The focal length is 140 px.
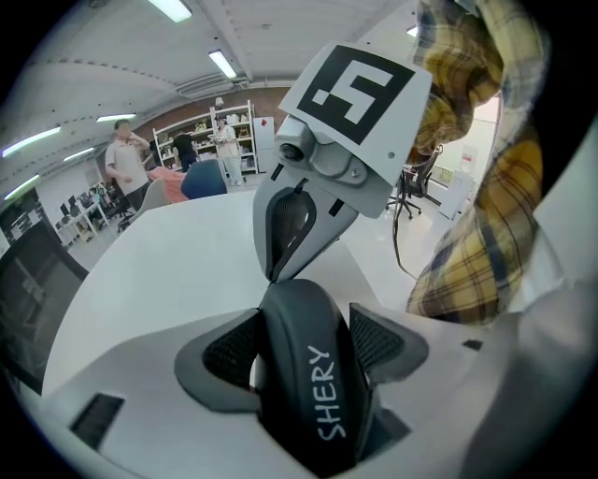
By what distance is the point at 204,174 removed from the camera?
0.972 m

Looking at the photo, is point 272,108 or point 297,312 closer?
point 297,312

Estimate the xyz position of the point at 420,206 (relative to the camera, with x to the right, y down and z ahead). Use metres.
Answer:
(2.349, -0.641, 2.279)

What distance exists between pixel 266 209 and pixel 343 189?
0.070m

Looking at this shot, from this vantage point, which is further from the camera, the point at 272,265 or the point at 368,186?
the point at 272,265

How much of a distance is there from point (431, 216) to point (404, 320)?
306.1 cm

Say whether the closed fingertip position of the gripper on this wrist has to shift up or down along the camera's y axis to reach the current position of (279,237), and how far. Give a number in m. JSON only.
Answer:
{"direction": "up", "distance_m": 0.055}

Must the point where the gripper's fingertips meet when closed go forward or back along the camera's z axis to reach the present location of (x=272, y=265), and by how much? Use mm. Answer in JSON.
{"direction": "forward", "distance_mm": 26}

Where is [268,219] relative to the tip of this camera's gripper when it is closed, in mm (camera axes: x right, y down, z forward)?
(-39, -72, 21)

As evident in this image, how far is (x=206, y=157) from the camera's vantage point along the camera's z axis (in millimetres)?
3296

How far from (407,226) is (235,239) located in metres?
2.308

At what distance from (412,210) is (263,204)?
9.492 feet

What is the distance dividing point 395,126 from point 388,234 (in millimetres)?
1961

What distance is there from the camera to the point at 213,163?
96.8cm

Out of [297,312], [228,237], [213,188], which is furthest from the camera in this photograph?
[213,188]

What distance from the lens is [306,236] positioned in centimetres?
11.5

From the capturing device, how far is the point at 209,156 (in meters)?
3.309

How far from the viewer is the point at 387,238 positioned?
1.645 meters

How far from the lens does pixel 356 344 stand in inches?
3.13

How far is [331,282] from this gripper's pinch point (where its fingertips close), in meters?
0.077

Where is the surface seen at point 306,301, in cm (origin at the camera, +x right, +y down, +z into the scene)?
(0.3, 4.4, 9.5)

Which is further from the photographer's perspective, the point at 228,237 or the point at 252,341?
the point at 228,237

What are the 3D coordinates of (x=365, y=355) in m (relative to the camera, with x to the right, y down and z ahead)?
(0.039, 0.071, 0.068)

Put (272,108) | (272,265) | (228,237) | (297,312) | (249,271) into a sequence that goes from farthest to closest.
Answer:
(272,108) > (228,237) > (249,271) > (272,265) > (297,312)

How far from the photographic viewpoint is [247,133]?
328.8 cm

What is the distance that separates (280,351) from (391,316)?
0.068m

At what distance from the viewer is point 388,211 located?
207.5 centimetres
